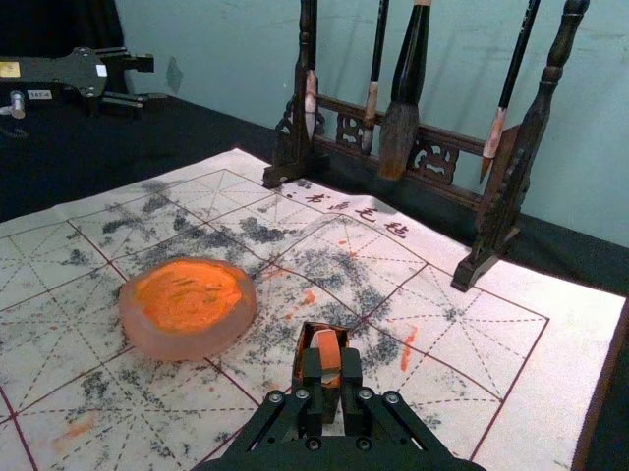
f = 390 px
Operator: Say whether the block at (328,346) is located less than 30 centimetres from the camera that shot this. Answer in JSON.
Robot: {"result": true}
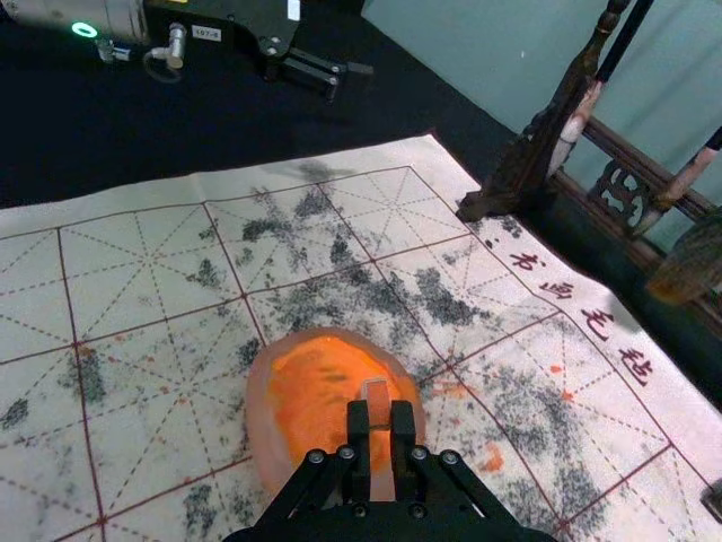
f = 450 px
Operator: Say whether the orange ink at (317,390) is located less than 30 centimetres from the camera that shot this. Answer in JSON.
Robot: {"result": true}
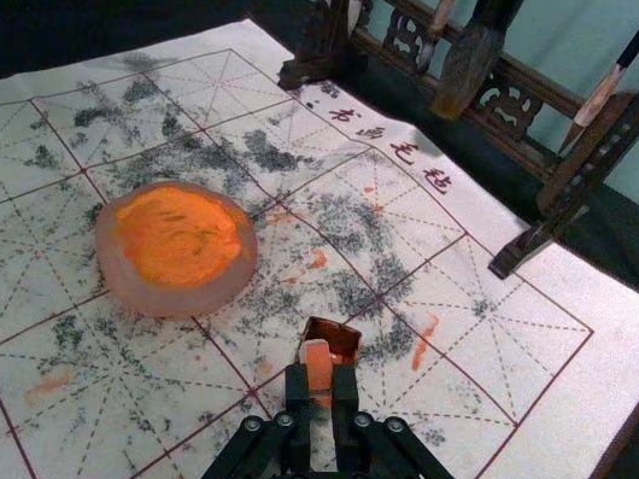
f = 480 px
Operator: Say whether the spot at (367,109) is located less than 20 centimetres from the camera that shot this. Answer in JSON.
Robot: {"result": false}
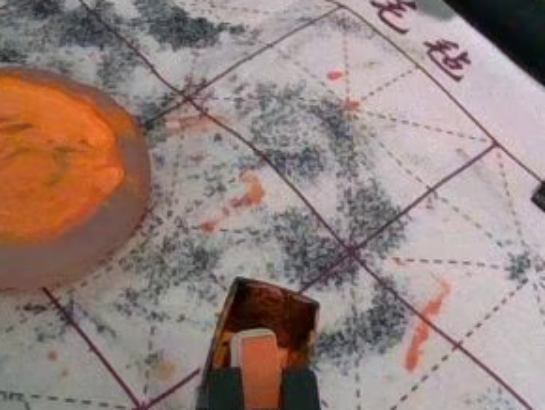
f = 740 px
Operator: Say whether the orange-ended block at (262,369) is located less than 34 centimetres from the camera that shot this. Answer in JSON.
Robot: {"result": true}
